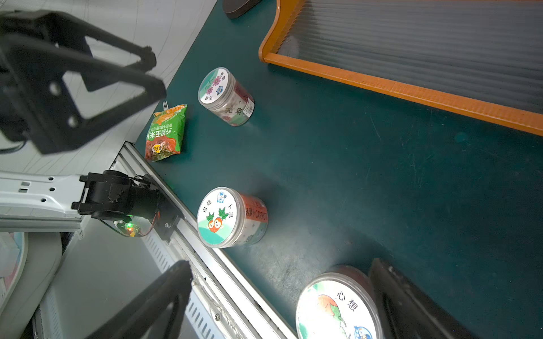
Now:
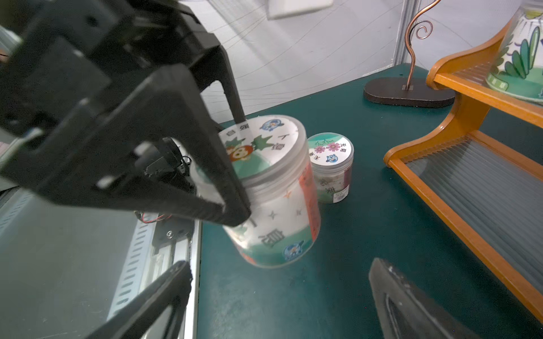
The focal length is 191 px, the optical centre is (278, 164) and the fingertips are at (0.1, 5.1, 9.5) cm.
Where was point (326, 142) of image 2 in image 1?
[211, 82]
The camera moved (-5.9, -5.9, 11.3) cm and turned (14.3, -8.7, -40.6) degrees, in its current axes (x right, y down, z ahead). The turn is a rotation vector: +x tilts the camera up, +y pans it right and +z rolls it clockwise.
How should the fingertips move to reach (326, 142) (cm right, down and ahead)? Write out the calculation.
Match in image 1: (211, 82)
Lens distortion: small, but non-square pixels can throw off triangulation
Depth ≈ 32.5 cm
Right of the camera ≈ 8.2 cm
Down from the camera ≈ -3.5 cm
Offset = (right, down, depth) − fingertips = (8.2, -3.5, 32.5) − (0.1, 5.1, 9.5) = (8.1, -8.6, 23.0) cm
If I closed now, would that point be between the fingertips? no
